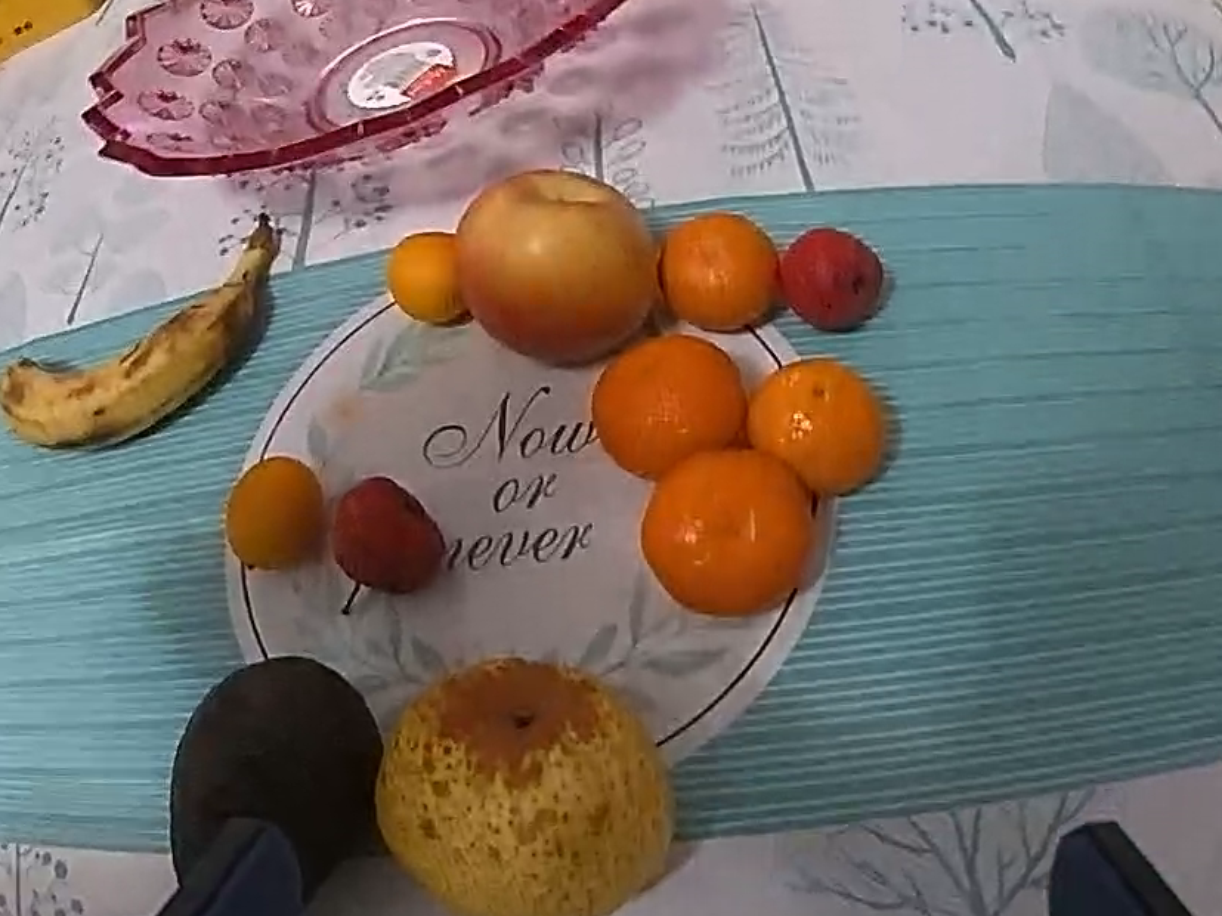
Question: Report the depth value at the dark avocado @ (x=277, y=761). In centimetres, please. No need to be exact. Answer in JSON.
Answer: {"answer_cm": 20}

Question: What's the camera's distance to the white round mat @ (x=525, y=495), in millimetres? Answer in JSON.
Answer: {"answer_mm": 282}

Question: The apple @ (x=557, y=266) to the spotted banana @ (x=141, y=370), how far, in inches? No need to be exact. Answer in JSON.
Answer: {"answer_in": 7}

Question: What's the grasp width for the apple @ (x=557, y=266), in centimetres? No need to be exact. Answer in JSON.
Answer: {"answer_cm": 6}

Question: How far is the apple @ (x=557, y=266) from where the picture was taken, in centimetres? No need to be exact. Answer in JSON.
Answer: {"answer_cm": 25}

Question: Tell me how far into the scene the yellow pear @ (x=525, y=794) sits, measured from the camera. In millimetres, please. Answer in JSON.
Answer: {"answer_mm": 187}

